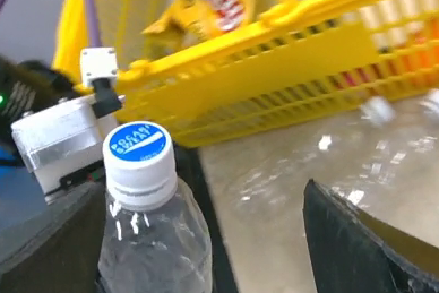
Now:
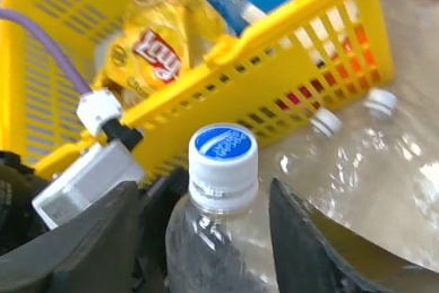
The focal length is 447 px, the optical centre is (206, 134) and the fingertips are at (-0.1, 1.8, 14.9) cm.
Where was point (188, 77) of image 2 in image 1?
[241, 32]
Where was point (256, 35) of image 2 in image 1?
[318, 3]
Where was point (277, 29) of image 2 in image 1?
[342, 2]
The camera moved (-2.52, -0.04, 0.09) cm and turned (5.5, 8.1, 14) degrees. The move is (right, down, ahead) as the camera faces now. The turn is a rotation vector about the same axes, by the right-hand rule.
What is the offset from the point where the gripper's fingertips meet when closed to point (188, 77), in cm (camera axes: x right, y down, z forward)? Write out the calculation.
Same point in image 1: (241, 32)
Lens distortion: small
With the camera's turn undone = (241, 32) rotated by (-5.5, -8.1, -14) degrees = (158, 78)
Shift in x = 158 - 188 = -30 px
Pixels from centre = 158 - 206 = -48 px
Depth = (focal length * move right - pixels from centre * move ahead) / shift = (447 * (-2.52) - (-48) * 0.09) / (-30) = (-1126.44 - (-4.32)) / (-30) = -1122.12 / (-30) = 37.4 cm
Right of the camera = (x - centre x) * depth / focal length = (188 - 206) * 37.4 / 447 = -1.5 cm
Down from the camera = (y - centre y) * depth / focal length = (77 - 134) * 37.4 / 447 = -4.8 cm
From the fingertips = (right, down, depth) - fingertips = (-1.5, -4.8, 37.4) - (-0.1, 1.8, 14.9) = (-1.4, -6.6, 22.5) cm
Would closing now pinch that exact spot? no
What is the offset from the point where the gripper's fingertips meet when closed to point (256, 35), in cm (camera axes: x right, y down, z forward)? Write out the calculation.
Same point in image 1: (318, 3)
Lens distortion: small
With the camera's turn undone = (318, 3) rotated by (-5.5, -8.1, -14) degrees = (223, 36)
Shift in x = 223 - 256 = -33 px
Pixels from centre = 223 - 206 = 17 px
Depth = (focal length * move right - pixels from centre * move ahead) / shift = (447 * (-2.52) - 17 * 0.09) / (-33) = (-1126.44 - 1.53) / (-33) = -1127.97 / (-33) = 34.2 cm
Right of the camera = (x - centre x) * depth / focal length = (256 - 206) * 34.2 / 447 = 3.8 cm
Down from the camera = (y - centre y) * depth / focal length = (35 - 134) * 34.2 / 447 = -7.6 cm
From the fingertips = (right, down, depth) - fingertips = (3.8, -7.6, 34.2) - (-0.1, 1.8, 14.9) = (3.9, -9.4, 19.3) cm
Would closing now pinch that exact spot? no
